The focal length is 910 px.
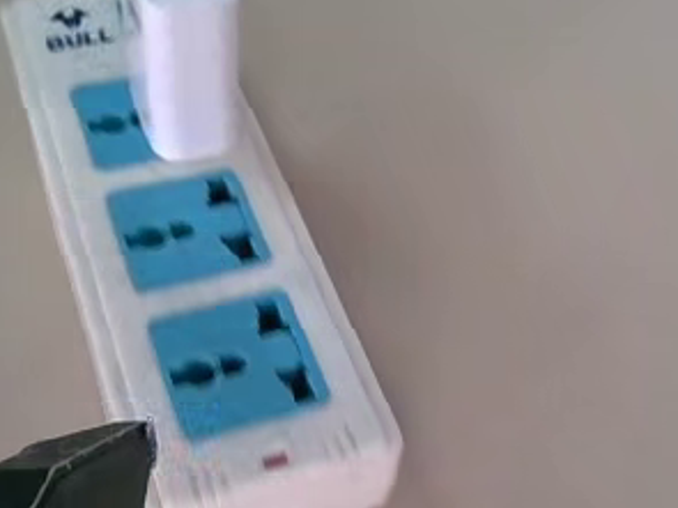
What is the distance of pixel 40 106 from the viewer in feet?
0.814

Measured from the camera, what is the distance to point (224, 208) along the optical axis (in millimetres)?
229

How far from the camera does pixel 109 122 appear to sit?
248 mm

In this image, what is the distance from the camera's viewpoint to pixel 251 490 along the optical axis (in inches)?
7.09

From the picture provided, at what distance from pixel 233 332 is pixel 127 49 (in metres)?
0.103

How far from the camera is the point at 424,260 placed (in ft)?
0.896

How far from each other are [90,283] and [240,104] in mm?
67

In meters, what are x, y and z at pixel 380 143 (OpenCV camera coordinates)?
(0.014, -0.035, 0.303)

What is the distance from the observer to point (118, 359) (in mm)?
197

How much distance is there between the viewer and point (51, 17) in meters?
0.270

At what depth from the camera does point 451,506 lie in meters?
0.222

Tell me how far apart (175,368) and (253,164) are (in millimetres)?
66

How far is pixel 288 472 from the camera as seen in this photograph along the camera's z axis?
0.600ft

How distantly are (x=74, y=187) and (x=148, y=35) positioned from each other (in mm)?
42

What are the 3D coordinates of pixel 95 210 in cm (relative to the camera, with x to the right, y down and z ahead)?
(-5.9, -1.0, 22.6)

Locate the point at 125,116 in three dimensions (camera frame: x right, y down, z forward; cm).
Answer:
(-5.6, -3.6, 24.8)

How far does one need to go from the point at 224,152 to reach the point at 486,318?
87mm
